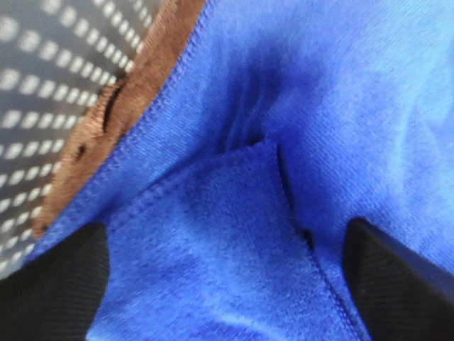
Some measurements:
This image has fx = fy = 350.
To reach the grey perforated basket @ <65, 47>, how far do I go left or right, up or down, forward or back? 4.6 centimetres to the left, 6.5 centimetres up, 0.5 centimetres forward.
